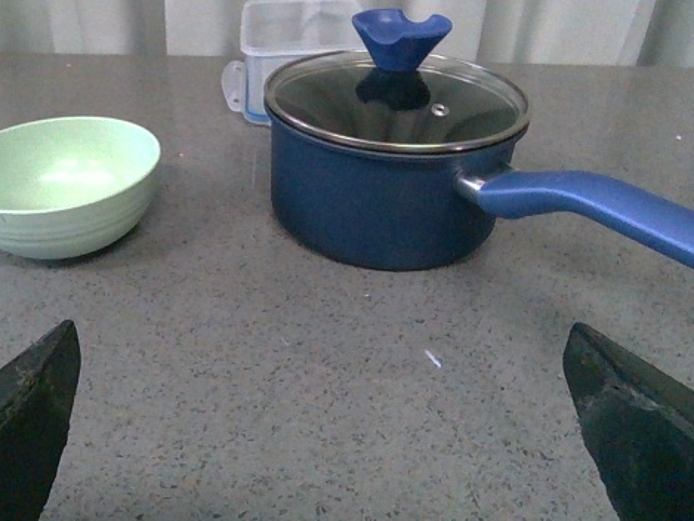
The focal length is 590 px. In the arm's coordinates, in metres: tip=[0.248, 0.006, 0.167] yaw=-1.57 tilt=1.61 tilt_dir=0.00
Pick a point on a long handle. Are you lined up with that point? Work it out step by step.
Long handle: pixel (611, 215)
Going straight down, the gripper lands: below the picture
Error right in the picture ~ 0.145 m
Error up in the picture ~ 0.149 m
Picture right, in the arm's axes = (cos(yaw), sin(yaw)) = (cos(-1.57), sin(-1.57)) = (0.001, -1.000)
Picture up, in the arm's axes = (-sin(yaw), cos(yaw)) = (1.000, 0.001)
Move = error right * picture right + error up * picture up = 0.145 * (0.001, -1.000) + 0.149 * (1.000, 0.001) = (0.149, -0.145) m
Goal = tip + move = (0.248, 0.006) + (0.149, -0.145) = (0.397, -0.139) m
Distance to move = sqrt(0.149**2 + (-0.145)**2) = 0.208 m
Lined up (within 0.02 m)? 0.208 >= 0.02, so no
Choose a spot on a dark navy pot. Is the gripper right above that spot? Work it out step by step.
Dark navy pot: pixel (398, 160)
Going straight down, the gripper lands: below the picture
Error right in the picture ~ 0.064 m
Error up in the picture ~ 0.217 m
Picture right, in the arm's axes = (cos(yaw), sin(yaw)) = (cos(-1.57), sin(-1.57)) = (0.001, -1.000)
Picture up, in the arm's axes = (-sin(yaw), cos(yaw)) = (1.000, 0.001)
Move = error right * picture right + error up * picture up = 0.064 * (0.001, -1.000) + 0.217 * (1.000, 0.001) = (0.217, -0.064) m
Goal = tip + move = (0.248, 0.006) + (0.217, -0.064) = (0.465, -0.058) m
Distance to move = sqrt(0.217**2 + (-0.064)**2) = 0.226 m
Lined up (within 0.02 m)? 0.226 >= 0.02, so no
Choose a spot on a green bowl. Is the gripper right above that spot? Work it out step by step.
Green bowl: pixel (52, 184)
Going straight down, the gripper lands: below the picture
Error right in the picture ~ -0.166 m
Error up in the picture ~ 0.313 m
Picture right, in the arm's axes = (cos(yaw), sin(yaw)) = (cos(-1.57), sin(-1.57)) = (0.001, -1.000)
Picture up, in the arm's axes = (-sin(yaw), cos(yaw)) = (1.000, 0.001)
Move = error right * picture right + error up * picture up = -0.166 * (0.001, -1.000) + 0.313 * (1.000, 0.001) = (0.313, 0.166) m
Goal = tip + move = (0.248, 0.006) + (0.313, 0.166) = (0.561, 0.172) m
Distance to move = sqrt(0.313**2 + 0.166**2) = 0.354 m
Lined up (within 0.02 m)? 0.354 >= 0.02, so no
